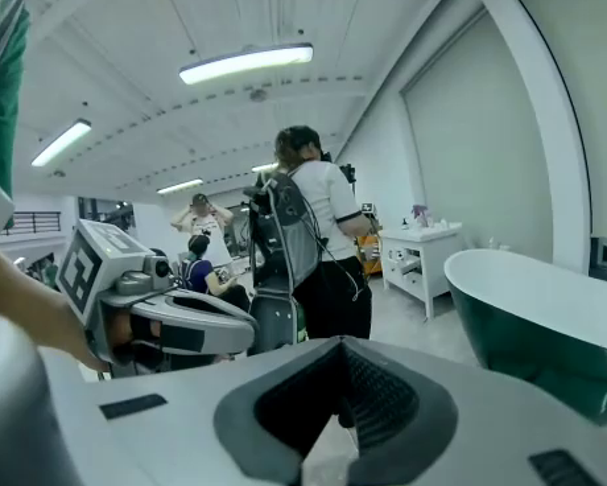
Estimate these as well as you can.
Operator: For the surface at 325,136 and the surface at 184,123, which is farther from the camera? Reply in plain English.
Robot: It's the surface at 325,136.
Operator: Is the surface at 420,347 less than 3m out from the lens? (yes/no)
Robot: yes
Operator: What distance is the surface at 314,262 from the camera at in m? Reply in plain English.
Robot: Roughly 0.72m from the viewpoint.
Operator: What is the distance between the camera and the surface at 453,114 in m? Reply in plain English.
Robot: I'd estimate 1.33m.
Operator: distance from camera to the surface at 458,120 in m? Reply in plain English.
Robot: 1.29m or so.
